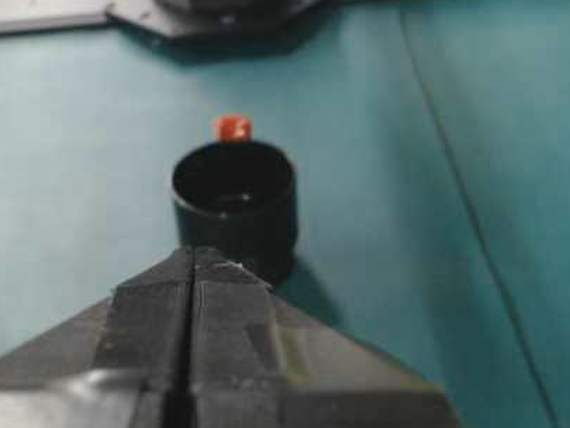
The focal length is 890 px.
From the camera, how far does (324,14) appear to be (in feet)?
2.655

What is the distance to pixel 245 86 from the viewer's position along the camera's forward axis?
2.335 feet

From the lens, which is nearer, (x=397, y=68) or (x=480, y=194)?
(x=480, y=194)

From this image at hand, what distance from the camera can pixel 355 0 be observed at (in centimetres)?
82.6

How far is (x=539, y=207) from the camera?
1.867ft

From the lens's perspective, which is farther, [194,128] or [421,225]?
[194,128]

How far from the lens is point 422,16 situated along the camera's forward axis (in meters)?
0.795

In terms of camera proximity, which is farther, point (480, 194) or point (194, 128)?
point (194, 128)

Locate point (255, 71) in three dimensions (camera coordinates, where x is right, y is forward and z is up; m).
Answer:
(-0.024, 0.733, 0.117)

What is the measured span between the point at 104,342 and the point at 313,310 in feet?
1.396

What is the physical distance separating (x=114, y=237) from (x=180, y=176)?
8.1 centimetres

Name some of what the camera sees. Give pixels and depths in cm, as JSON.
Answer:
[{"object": "holder", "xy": [234, 199], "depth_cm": 55.1}]

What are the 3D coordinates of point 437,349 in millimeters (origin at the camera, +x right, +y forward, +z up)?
(81, 474, -73)

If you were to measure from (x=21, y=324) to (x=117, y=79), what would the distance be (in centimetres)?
29.0

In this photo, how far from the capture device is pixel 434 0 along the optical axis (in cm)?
81.8

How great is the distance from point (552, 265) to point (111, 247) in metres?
0.269

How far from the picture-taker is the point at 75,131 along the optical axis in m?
0.673

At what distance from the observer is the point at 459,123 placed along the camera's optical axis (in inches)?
25.71
